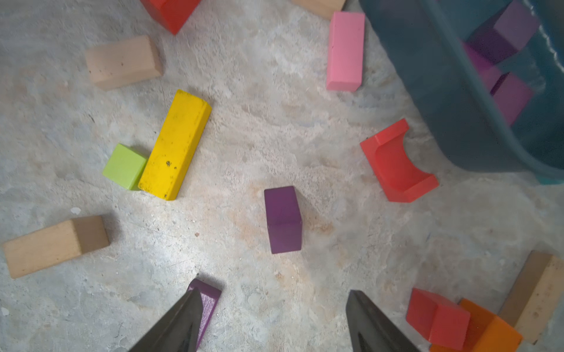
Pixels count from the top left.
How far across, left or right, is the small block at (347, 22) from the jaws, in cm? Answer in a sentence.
Compared with the fingertips, the small block at (347, 22) sits off to the side by 6.5 cm to the right.

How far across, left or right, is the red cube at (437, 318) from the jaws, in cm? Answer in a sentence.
Compared with the fingertips, the red cube at (437, 318) sits off to the side by 13.4 cm to the right.

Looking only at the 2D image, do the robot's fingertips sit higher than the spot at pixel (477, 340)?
Yes.

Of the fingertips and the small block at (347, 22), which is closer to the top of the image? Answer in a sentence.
The small block at (347, 22) is closer to the top edge than the fingertips.

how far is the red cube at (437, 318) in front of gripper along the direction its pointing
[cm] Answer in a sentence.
In the gripper's forward direction, the gap from the tips to the red cube at (437, 318) measures 3.8 cm.

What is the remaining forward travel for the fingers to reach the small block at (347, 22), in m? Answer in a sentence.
To be level with the small block at (347, 22), the gripper must still advance 0.161 m.

